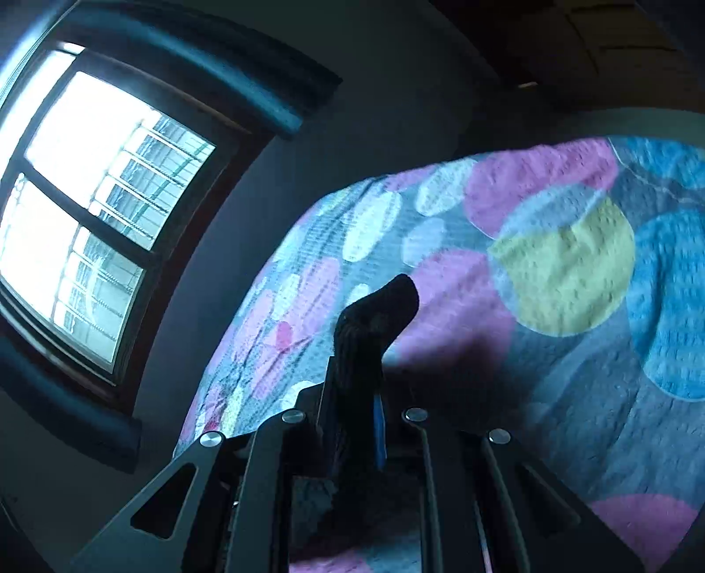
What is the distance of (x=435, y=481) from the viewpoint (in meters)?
0.049

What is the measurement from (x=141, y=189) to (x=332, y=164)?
2.423 feet

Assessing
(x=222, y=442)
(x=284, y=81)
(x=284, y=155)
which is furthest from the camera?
(x=284, y=155)

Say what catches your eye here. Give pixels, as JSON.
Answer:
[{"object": "window", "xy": [88, 198]}, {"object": "dark ribbed cuff", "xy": [375, 321]}]

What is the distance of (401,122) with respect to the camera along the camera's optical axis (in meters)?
1.010

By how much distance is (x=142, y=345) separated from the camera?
0.727 meters

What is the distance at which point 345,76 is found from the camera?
0.884 meters

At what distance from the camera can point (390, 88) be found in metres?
0.973

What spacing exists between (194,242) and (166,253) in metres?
0.129

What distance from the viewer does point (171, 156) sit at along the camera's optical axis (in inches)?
29.84

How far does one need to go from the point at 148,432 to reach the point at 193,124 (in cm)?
117.0

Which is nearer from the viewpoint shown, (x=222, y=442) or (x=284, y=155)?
(x=222, y=442)

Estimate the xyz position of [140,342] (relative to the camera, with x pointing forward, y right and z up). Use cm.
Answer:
(72.4, -75.3, -16.8)

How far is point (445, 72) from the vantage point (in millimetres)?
1092

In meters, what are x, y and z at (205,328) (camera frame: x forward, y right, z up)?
(0.796, -0.496, -0.112)

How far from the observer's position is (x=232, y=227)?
2.637ft

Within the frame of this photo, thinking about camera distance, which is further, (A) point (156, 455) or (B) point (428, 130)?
(B) point (428, 130)

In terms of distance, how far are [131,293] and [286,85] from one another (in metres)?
0.905
